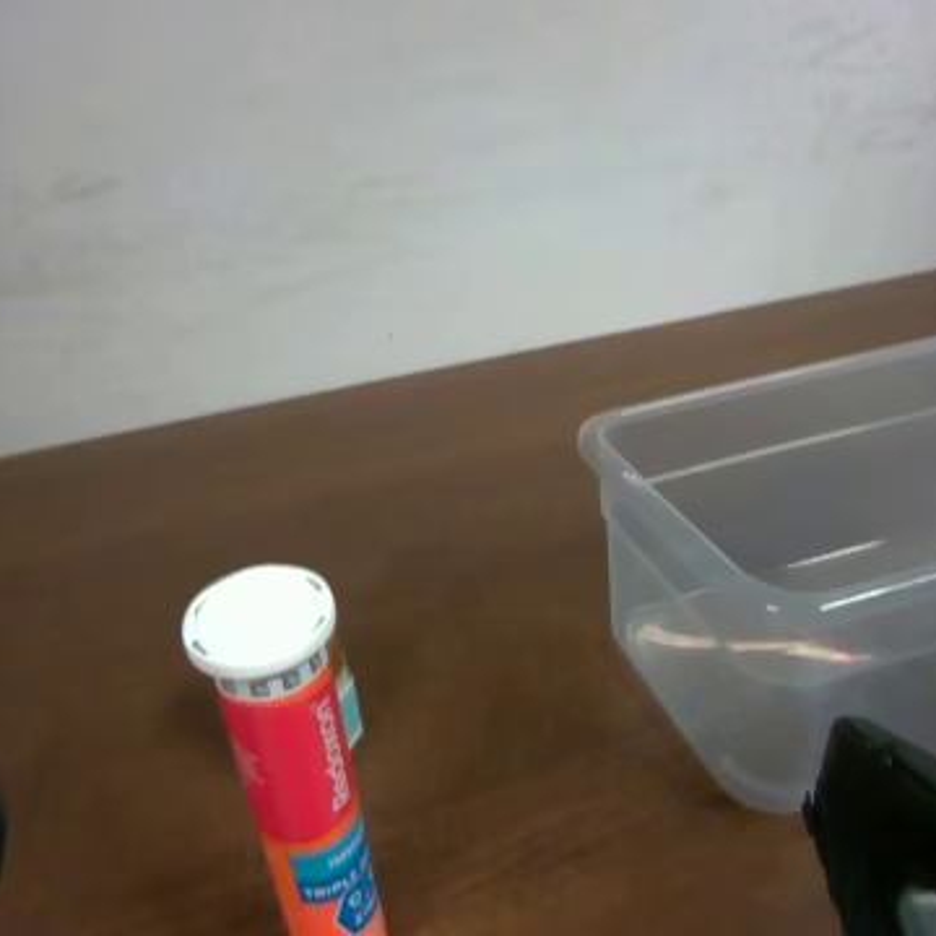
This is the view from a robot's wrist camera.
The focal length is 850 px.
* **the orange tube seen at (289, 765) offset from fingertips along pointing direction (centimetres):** 7.1
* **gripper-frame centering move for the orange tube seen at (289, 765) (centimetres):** left: 2.8, down: 7.1
